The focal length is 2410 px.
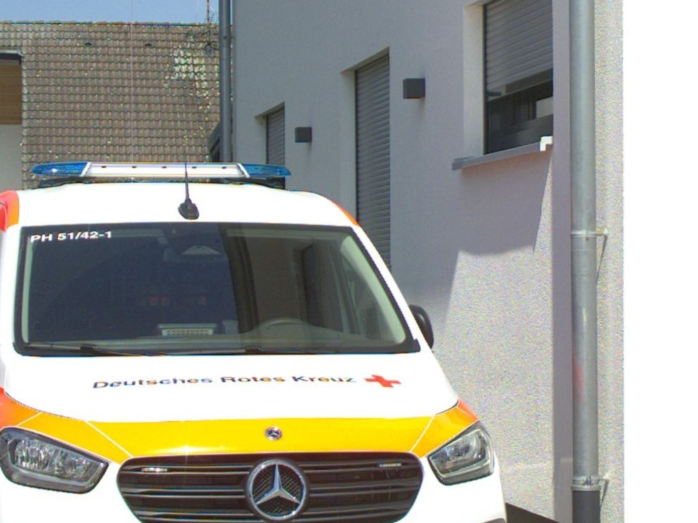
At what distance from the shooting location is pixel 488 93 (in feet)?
39.2

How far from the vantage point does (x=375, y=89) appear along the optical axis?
15.5m

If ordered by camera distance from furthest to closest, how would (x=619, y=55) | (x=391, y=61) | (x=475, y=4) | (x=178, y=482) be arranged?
(x=391, y=61) → (x=475, y=4) → (x=619, y=55) → (x=178, y=482)

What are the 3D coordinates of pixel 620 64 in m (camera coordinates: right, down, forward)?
(1.06, -0.77, 9.47)

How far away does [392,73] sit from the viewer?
595 inches

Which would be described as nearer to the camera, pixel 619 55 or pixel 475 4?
pixel 619 55

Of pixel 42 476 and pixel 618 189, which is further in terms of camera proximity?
pixel 618 189

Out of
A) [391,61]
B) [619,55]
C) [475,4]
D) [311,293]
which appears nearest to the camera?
[619,55]

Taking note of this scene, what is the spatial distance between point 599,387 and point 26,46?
51.5 metres

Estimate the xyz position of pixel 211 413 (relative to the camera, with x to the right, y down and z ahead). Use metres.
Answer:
(-0.45, 0.49, 7.77)

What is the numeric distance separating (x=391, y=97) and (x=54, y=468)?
7.65 meters

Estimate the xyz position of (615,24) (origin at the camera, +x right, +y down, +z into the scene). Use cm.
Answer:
(105, -93, 952)

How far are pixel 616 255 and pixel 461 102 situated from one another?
3.15m

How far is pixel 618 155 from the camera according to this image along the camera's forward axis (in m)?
9.48

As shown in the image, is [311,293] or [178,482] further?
[311,293]

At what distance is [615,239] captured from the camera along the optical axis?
31.0 ft

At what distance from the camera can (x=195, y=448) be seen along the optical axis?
7622mm

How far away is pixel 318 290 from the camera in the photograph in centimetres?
1107

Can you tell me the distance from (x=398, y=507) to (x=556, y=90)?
3.64m

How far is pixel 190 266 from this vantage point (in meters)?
11.1

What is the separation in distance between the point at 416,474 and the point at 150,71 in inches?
2051

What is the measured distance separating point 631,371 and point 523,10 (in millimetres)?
2793

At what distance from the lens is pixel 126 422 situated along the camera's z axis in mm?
7743
